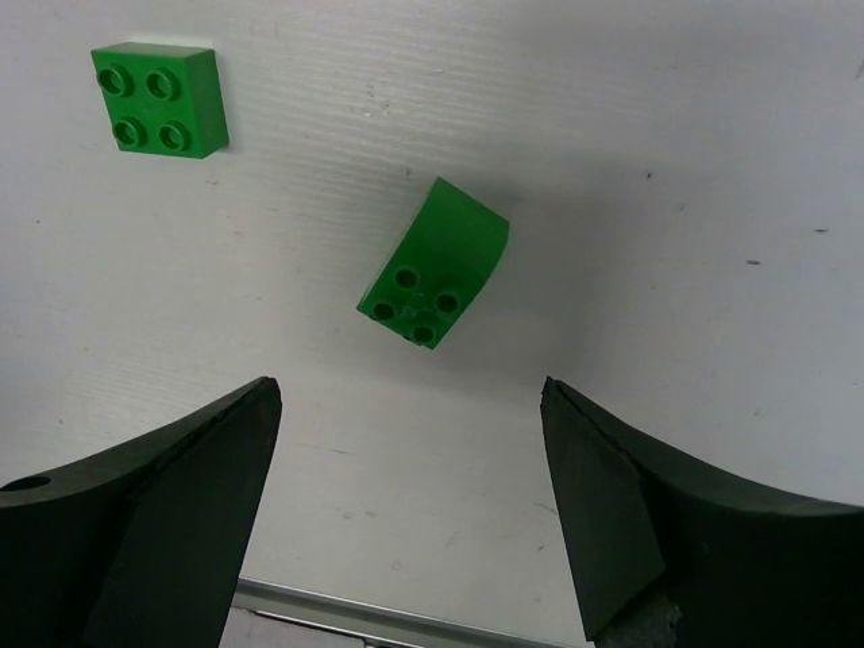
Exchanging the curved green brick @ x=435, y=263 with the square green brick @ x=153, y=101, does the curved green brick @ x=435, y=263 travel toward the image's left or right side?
left
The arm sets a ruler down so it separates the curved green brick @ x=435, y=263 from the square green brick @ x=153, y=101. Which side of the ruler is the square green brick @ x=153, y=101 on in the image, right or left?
left
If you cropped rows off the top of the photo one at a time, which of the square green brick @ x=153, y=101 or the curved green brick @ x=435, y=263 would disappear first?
the square green brick
